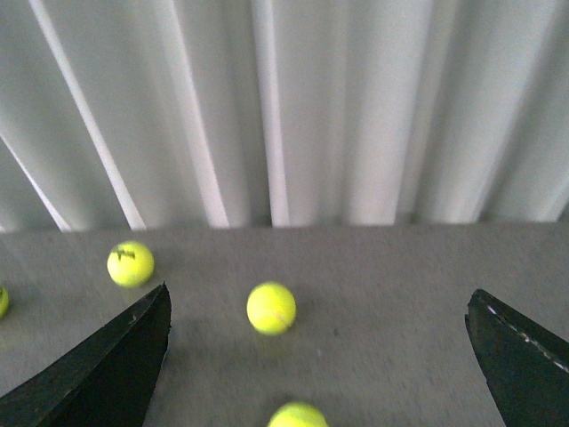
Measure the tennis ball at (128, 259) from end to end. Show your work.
Physical span ≈ 7.1 cm
Edges: (120, 243), (140, 284)
Apparent span = √((140 - 120)² + (284 - 243)²) = 46 px
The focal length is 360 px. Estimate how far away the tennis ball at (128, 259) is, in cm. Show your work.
Depth = focal length × physical span / apparent span = 360 × 7.1 / 46 = 55.6 cm
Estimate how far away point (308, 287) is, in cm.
55.2
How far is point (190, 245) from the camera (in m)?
0.64
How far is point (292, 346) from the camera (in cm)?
47.7
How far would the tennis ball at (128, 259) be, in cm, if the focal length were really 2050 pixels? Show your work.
Depth = focal length × physical span / apparent span = 2050 × 7.1 / 46 = 316.4 cm
